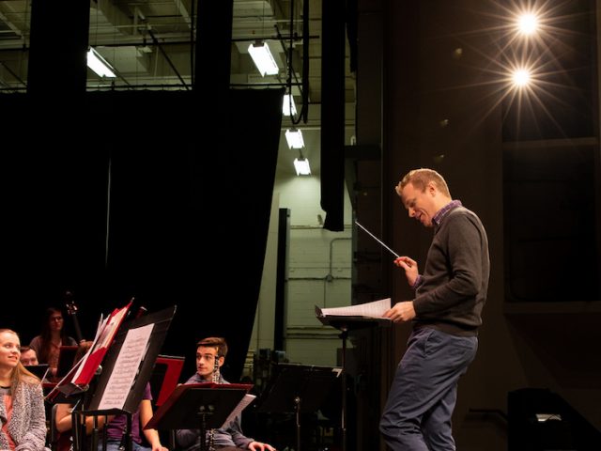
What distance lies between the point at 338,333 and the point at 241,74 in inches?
204

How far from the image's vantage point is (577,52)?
14.7 ft

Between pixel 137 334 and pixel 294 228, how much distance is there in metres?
12.5

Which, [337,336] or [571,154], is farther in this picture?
[337,336]

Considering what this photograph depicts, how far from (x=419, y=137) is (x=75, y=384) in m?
2.98

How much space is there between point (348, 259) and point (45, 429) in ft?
36.1

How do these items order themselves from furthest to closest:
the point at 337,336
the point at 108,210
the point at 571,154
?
the point at 337,336 > the point at 108,210 > the point at 571,154

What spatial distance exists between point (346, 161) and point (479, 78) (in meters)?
2.97

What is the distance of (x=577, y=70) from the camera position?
4.49 meters

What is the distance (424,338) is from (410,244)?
2004mm

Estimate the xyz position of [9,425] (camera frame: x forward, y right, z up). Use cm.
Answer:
(387, -147, -101)

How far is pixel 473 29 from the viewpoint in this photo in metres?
4.73

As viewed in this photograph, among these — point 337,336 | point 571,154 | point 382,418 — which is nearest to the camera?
point 382,418

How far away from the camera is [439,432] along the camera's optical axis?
9.46ft

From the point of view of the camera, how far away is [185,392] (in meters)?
3.65

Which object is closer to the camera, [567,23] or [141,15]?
[567,23]

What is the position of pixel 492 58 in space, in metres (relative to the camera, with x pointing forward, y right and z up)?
(4.66, 1.17, 1.01)

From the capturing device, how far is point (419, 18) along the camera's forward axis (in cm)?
489

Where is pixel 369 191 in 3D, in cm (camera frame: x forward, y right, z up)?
(725, 65, 32)

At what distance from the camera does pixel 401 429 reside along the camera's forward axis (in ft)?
9.18

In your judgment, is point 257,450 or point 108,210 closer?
point 257,450

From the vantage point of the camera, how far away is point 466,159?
4.66 m

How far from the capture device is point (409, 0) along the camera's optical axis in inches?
196
